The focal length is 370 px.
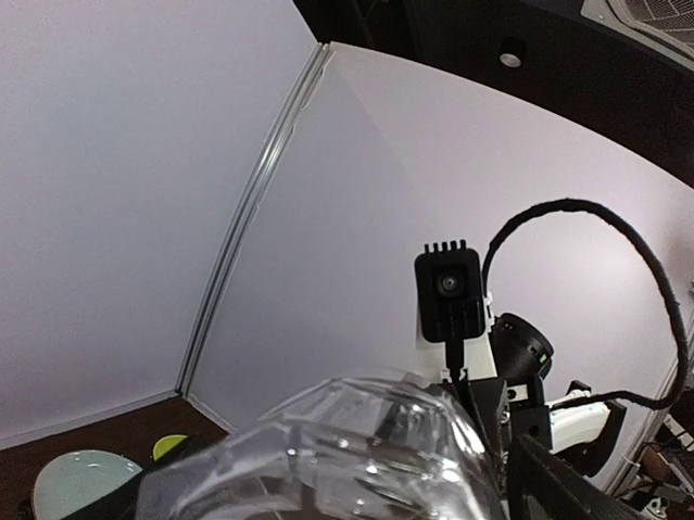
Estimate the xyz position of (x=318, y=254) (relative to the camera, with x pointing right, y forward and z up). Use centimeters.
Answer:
(-6.0, 78.3, 1.2)

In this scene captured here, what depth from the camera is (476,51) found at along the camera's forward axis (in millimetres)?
2346

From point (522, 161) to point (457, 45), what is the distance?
91.98 inches

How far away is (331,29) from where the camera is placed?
8.607 ft

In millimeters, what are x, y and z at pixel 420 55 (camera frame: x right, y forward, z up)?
(598, 2669, 1690)

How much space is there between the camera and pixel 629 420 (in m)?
0.543

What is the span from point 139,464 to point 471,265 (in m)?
0.659

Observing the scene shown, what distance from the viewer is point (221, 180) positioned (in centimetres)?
73.1

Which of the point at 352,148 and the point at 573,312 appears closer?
the point at 573,312

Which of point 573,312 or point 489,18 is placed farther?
point 489,18

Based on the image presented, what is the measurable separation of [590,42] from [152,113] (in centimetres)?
229.9

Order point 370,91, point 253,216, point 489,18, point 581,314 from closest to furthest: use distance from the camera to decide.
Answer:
point 581,314 → point 370,91 → point 253,216 → point 489,18

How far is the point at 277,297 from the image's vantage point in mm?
802

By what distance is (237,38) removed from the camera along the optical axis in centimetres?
58.5

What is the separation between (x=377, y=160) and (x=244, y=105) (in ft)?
0.997

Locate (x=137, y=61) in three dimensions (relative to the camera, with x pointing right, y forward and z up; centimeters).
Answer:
(-31.1, 42.9, 29.6)

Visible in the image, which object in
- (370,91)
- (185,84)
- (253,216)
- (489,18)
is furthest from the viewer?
(489,18)

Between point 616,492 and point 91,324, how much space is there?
3.585ft

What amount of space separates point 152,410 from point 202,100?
65.0cm

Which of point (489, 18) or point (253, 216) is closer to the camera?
point (253, 216)

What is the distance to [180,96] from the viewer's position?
21.21 inches

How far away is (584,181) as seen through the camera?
630mm

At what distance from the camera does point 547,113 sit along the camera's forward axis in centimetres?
66.0
